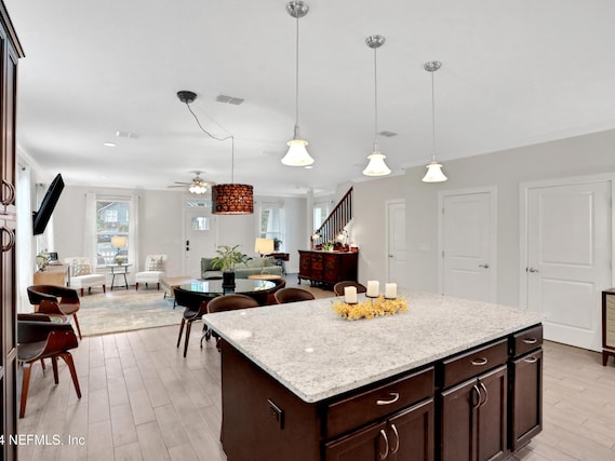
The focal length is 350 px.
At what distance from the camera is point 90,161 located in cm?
577

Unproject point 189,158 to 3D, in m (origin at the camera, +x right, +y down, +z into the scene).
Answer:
(-1.88, -1.16, 5.56)

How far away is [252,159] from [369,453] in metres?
4.90

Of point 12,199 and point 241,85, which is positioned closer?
point 12,199

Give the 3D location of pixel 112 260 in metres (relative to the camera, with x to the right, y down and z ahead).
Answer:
(-4.78, 0.74, 8.57)

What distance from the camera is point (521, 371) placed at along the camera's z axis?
1.97m

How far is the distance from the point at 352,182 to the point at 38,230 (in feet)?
19.7

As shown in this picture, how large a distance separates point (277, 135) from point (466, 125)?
7.22ft

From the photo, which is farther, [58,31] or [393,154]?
[393,154]

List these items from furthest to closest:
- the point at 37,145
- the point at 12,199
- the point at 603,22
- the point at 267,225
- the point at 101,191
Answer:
1. the point at 267,225
2. the point at 101,191
3. the point at 37,145
4. the point at 603,22
5. the point at 12,199

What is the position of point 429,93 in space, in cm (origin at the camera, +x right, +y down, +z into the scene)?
(106, -119, 299)

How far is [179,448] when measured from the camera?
2207 millimetres

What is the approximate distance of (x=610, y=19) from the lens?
1.94 m

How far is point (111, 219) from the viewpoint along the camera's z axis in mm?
8609

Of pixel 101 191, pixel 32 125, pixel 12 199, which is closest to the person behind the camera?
pixel 12 199

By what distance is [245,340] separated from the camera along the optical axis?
1686 mm

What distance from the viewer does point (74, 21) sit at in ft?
6.40

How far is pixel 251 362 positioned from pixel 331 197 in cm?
875

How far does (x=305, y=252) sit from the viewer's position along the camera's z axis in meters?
8.54

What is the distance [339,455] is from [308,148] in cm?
416

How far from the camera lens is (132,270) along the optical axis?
870 cm

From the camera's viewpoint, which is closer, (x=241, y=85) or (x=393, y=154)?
(x=241, y=85)

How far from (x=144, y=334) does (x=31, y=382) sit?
1487 mm
